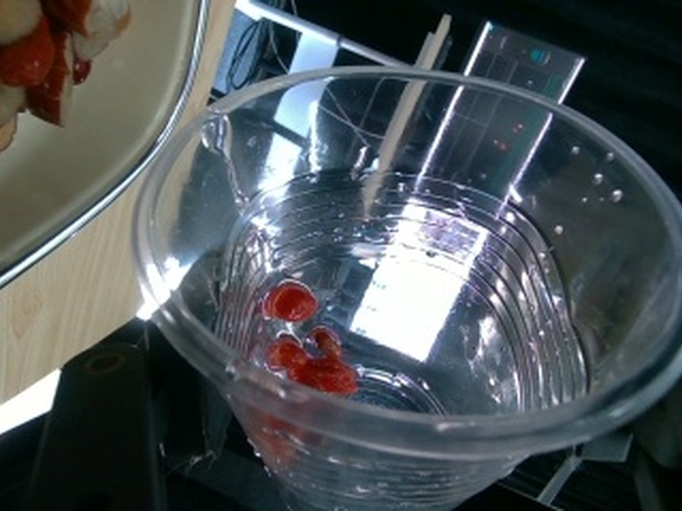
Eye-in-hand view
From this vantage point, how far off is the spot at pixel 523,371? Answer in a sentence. I'd say 123 mm.
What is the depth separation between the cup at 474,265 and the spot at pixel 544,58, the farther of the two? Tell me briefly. by 1345 mm
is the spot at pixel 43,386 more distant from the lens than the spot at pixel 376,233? yes
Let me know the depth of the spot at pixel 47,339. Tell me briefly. 354 mm or so.
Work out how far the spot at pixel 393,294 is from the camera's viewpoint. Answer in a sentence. I'd estimate 162 mm.
